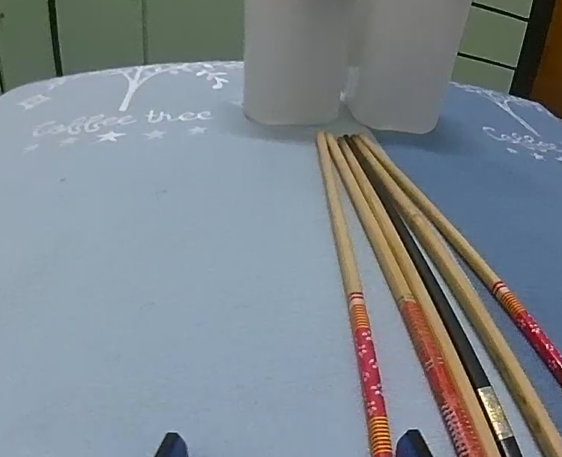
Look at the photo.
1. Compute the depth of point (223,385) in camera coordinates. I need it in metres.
Approximately 0.139 m.
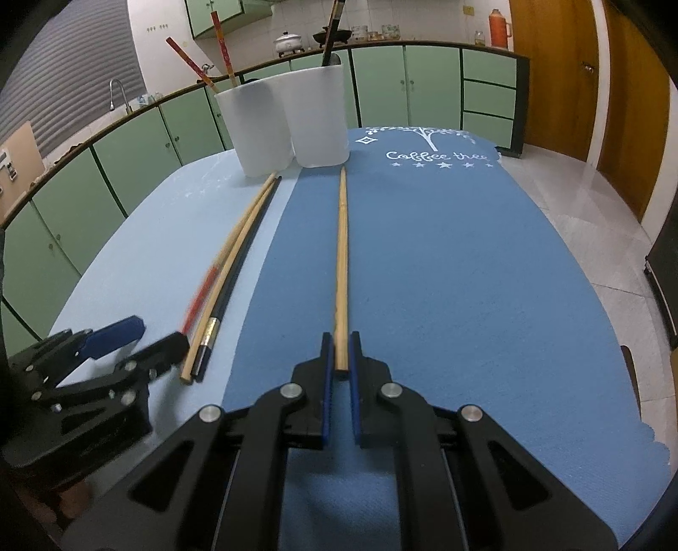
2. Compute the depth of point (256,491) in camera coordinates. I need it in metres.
Approximately 0.041 m.
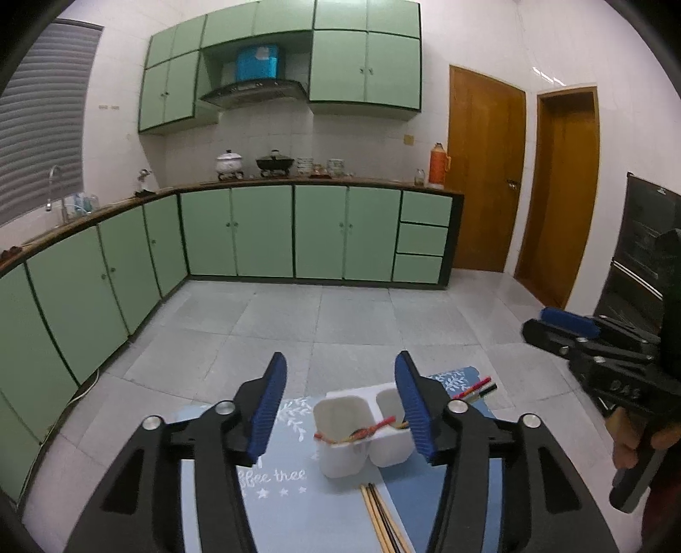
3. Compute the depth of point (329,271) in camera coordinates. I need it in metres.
Approximately 1.954 m.
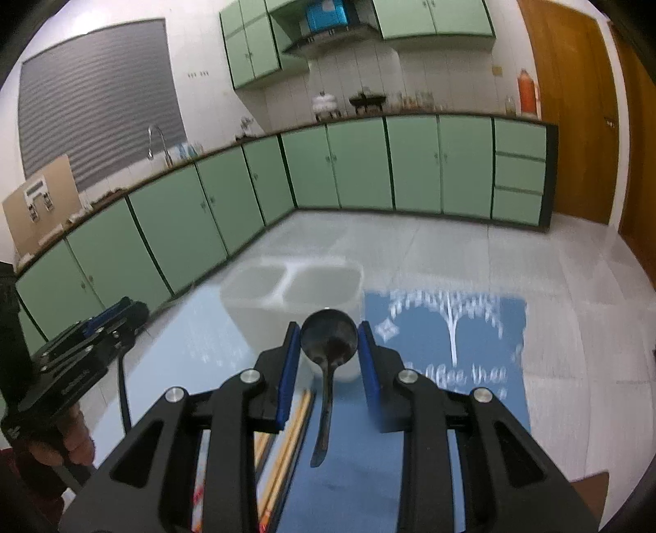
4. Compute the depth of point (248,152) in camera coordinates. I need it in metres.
Approximately 1.712 m.
